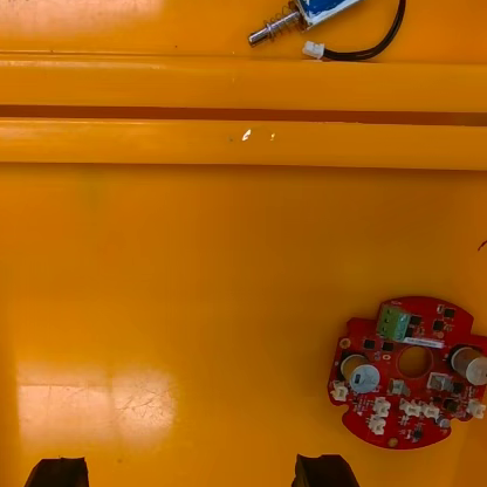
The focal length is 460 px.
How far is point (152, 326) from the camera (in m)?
0.252
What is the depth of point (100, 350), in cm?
25.8
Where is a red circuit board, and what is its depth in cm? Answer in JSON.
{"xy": [439, 384], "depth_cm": 25.6}
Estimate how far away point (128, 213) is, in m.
0.231
